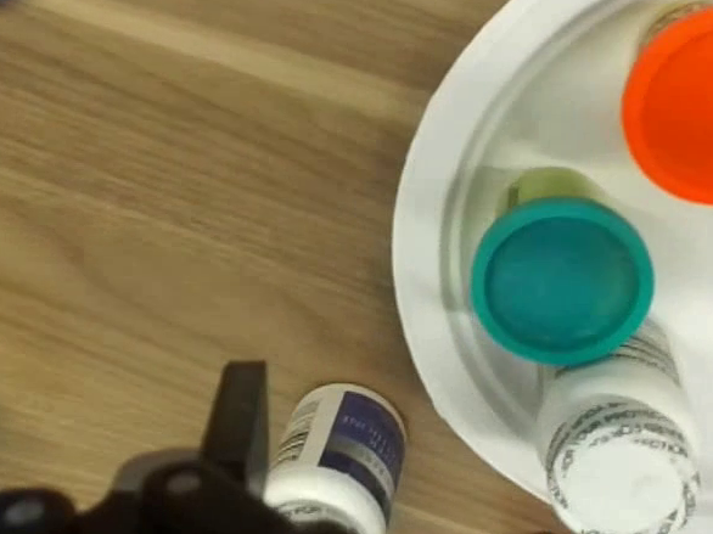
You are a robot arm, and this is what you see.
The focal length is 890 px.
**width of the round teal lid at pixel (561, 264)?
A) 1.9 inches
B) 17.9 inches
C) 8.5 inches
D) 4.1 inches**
A

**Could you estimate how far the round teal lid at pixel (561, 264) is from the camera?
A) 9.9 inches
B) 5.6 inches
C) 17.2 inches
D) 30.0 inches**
A

